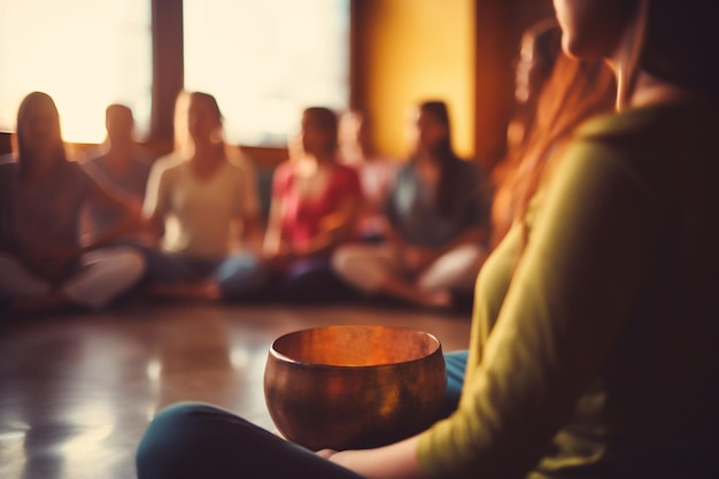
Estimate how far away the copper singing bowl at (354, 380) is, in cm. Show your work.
Edge pixels: (263, 388), (446, 388)
True size ≈ 21.6 cm
Apparent size = 446 - 263 = 183 px
Focal length ≈ 680 px
Distance from the camera = focal length × true size / apparent size = 680 × 21.6 / 183 = 80.3 cm
